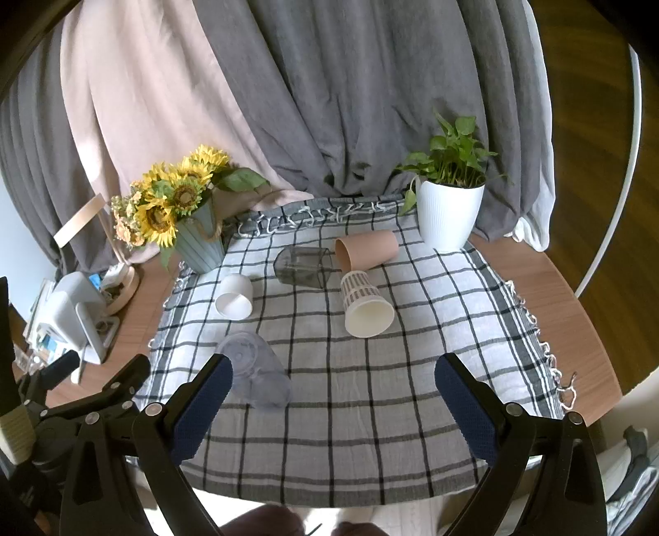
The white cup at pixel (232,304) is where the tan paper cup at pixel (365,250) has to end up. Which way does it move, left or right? Left.
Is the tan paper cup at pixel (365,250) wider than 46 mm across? Yes.
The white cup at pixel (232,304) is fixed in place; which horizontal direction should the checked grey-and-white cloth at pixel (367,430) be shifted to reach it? Left.
